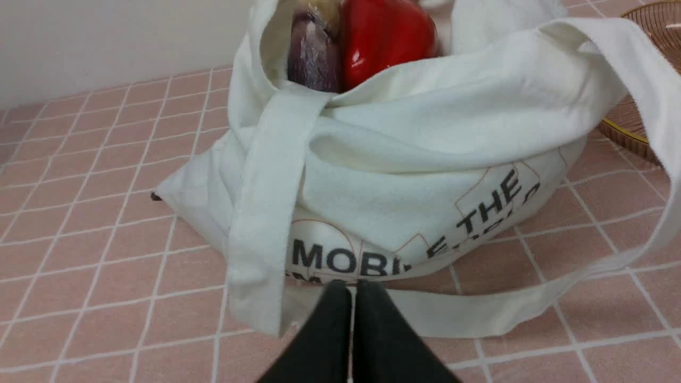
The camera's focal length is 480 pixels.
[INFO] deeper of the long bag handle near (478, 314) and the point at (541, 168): long bag handle near (478, 314)
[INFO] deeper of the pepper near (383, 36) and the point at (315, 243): pepper near (383, 36)
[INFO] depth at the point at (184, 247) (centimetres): 32.9
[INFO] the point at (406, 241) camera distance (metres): 0.187
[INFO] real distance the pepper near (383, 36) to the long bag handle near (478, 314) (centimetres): 16.2
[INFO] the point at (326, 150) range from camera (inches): 7.1
